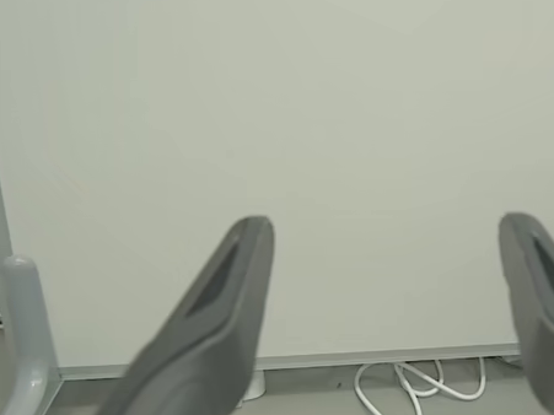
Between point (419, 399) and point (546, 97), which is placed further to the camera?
point (419, 399)

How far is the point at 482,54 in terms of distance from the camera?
67.0 centimetres

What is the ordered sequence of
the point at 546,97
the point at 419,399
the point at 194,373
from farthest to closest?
the point at 419,399 > the point at 546,97 > the point at 194,373

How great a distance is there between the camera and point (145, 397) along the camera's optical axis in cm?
7.6

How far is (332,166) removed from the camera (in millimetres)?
736

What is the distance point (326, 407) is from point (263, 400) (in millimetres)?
92

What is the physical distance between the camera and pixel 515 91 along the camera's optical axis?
683 mm

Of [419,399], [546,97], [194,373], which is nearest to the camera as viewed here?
[194,373]

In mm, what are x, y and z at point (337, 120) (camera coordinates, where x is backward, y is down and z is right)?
(-713, -104, 72)

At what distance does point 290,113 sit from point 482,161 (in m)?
0.246

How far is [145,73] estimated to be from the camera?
70.6 cm

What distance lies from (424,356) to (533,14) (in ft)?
1.606

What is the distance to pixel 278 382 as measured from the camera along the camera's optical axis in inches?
36.22

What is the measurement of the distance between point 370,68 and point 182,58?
0.211 meters

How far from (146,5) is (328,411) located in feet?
1.888

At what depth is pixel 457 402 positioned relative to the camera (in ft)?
2.762

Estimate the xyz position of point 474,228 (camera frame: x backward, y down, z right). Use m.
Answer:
(-0.758, 0.029, 0.259)

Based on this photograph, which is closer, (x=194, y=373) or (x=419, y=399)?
(x=194, y=373)

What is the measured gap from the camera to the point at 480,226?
75.6 centimetres

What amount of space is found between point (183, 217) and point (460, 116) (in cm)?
36.1

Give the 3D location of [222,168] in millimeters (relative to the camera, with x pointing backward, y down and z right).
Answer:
(-745, -47, -61)

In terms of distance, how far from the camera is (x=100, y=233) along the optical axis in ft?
2.589
